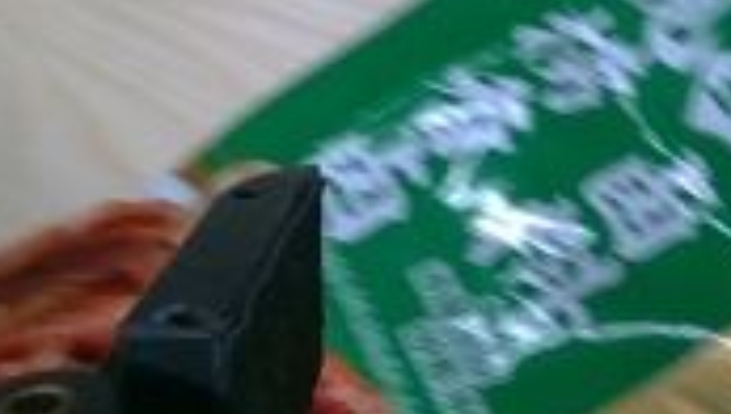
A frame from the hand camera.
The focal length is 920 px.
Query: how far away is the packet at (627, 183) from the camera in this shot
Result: 18.1cm
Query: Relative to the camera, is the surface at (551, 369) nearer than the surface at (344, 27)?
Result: yes
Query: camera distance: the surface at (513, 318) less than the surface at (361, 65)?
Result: yes
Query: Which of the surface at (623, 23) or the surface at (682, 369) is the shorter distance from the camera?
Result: the surface at (682, 369)
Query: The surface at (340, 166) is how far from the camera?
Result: 19.8cm
